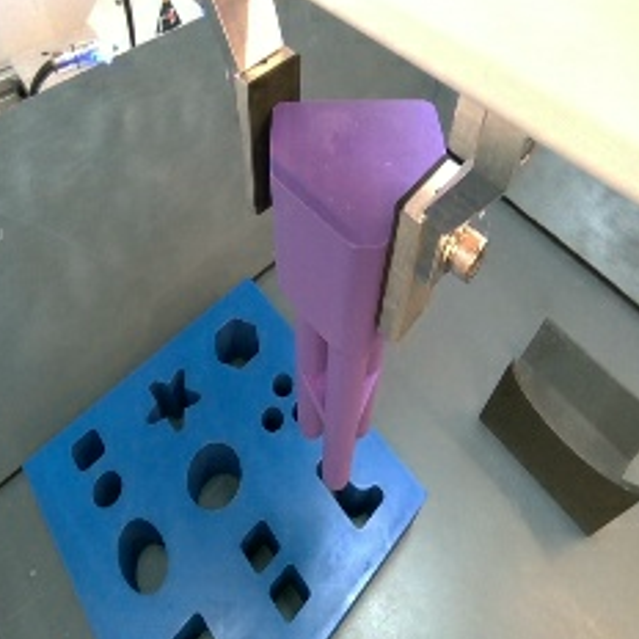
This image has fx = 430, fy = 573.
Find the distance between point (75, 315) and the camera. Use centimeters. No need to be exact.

39 centimetres

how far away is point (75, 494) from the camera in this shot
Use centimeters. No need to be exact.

32 centimetres

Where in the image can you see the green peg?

I can't see the green peg here.

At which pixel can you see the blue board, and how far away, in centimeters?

(152, 480), 33 centimetres

